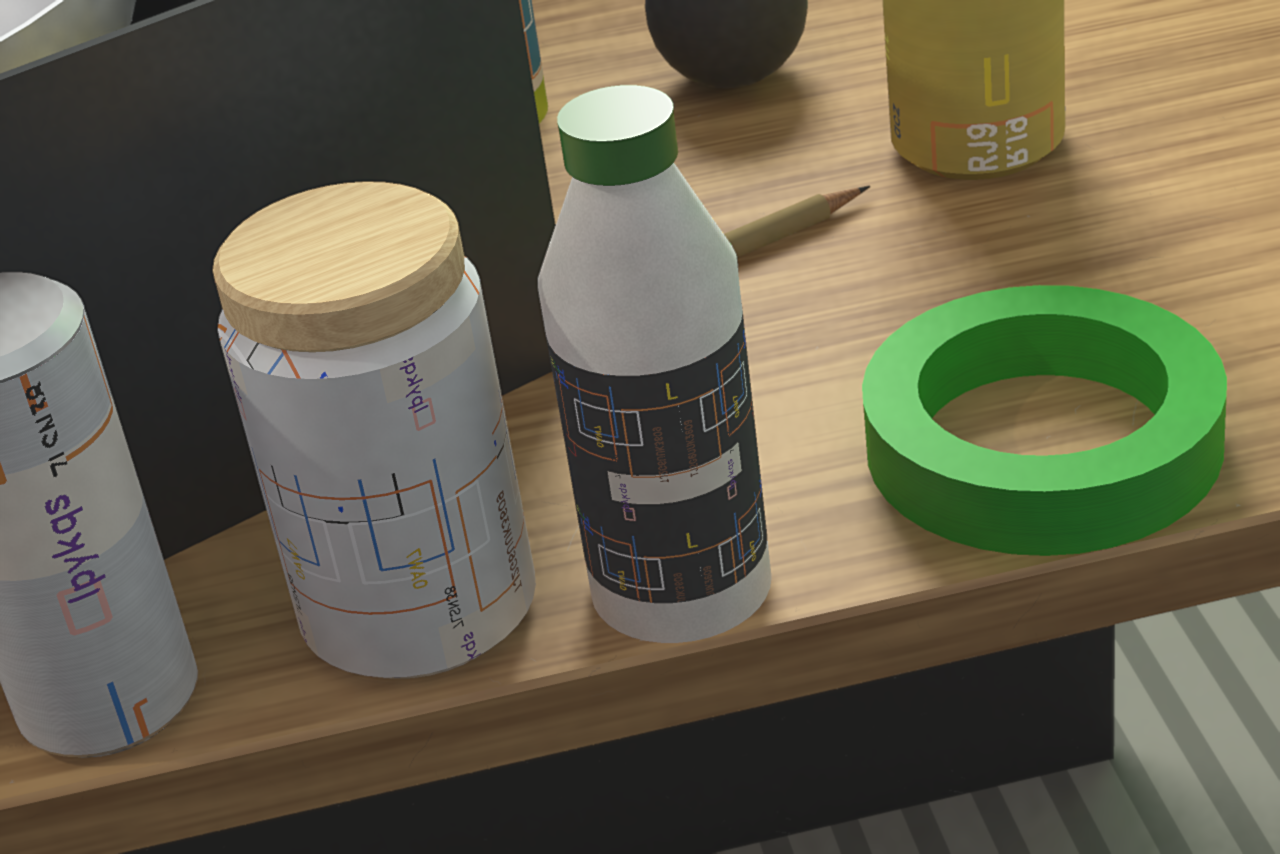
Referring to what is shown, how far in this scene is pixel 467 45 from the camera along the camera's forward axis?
2.227 feet

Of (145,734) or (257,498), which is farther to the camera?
(257,498)

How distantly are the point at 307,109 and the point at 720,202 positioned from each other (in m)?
0.223

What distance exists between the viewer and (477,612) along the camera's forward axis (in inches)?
24.52

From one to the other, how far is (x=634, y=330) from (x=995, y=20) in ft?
0.903

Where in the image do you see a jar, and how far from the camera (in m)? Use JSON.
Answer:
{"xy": [376, 427], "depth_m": 0.577}

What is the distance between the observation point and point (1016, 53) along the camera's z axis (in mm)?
793

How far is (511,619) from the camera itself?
2.085 ft

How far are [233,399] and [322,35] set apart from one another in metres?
0.118

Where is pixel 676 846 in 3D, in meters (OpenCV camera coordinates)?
(0.028, 0.323, 1.690)

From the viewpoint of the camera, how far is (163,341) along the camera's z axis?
2.168ft

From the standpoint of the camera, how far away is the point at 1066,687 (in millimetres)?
1679

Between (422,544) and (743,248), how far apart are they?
0.239 meters

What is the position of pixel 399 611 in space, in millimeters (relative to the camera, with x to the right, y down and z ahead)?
(-67, 51, 613)

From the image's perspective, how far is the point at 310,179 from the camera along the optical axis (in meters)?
0.666

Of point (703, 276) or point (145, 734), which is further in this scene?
point (145, 734)

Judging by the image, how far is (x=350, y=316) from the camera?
0.560m
